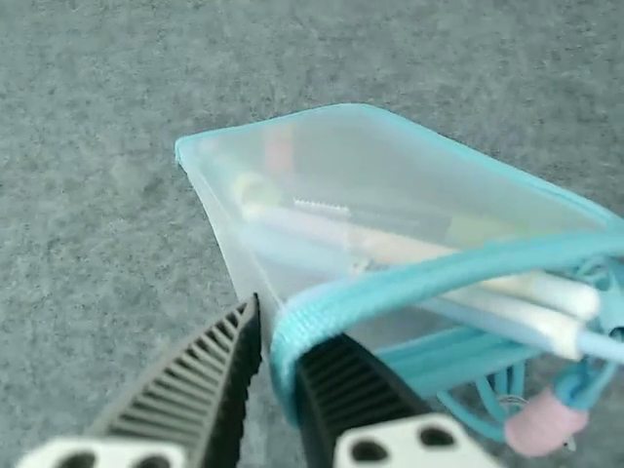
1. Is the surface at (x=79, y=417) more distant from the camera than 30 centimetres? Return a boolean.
false
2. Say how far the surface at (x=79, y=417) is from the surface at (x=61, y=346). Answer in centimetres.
3.9 centimetres
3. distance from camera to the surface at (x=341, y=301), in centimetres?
10.3 centimetres
